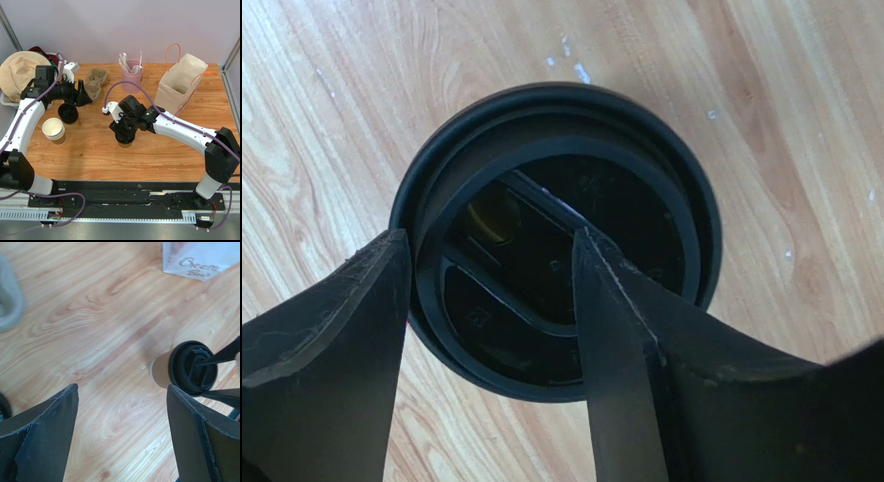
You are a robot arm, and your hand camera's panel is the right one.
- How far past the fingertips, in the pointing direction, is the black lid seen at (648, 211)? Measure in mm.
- Approximately 8 millimetres.
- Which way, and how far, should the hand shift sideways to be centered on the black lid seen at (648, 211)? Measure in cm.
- Right: 3.9 centimetres.
